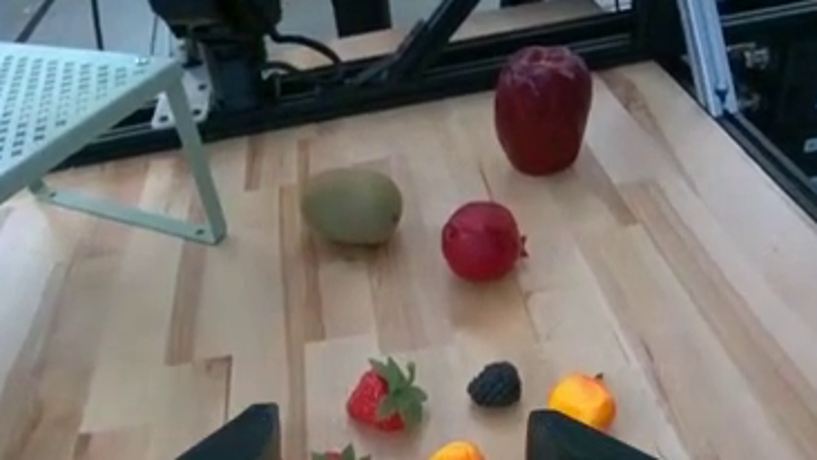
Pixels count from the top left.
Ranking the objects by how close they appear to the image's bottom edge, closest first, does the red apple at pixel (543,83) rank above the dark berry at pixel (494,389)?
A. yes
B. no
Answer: B. no
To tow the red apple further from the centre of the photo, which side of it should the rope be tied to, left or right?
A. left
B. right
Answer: B. right
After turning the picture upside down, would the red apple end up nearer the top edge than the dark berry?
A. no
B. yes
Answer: A. no
